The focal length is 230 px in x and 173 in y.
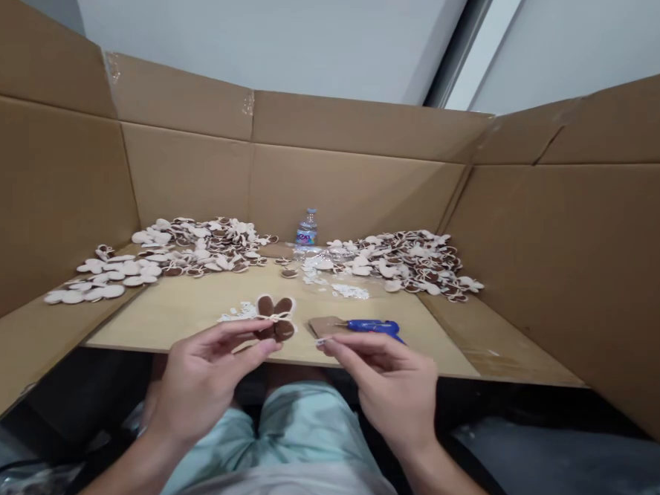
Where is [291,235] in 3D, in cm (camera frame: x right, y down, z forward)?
(-15.5, -6.1, 92.0)

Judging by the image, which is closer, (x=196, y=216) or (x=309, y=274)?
(x=309, y=274)

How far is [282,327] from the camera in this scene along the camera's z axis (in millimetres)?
224

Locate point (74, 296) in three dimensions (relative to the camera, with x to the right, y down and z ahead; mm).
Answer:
(-481, 125, 372)

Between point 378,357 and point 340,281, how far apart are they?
426mm

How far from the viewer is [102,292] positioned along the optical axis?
395mm

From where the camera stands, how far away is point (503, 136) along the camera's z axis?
0.717 metres

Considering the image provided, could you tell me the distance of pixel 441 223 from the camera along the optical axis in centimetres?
92.8

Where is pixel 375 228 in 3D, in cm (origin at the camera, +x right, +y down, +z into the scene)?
(17.6, -10.4, 97.5)

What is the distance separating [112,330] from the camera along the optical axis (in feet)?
1.136

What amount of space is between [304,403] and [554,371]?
445mm

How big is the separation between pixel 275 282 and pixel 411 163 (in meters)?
0.695

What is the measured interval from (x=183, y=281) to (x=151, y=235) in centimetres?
30.4

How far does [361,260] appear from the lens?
0.765 m

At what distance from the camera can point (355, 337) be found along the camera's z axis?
216 mm

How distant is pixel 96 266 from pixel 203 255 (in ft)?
0.811

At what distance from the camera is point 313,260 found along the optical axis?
0.746 m

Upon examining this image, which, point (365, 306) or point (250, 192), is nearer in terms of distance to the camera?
point (365, 306)

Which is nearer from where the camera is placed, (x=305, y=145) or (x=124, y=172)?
(x=124, y=172)

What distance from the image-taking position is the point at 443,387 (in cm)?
71.3

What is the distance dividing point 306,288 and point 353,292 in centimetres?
12.2

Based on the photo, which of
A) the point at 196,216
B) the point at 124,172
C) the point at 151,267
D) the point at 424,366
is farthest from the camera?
the point at 196,216

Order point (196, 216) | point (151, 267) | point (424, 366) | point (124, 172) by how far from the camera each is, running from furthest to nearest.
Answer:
point (196, 216) → point (124, 172) → point (151, 267) → point (424, 366)
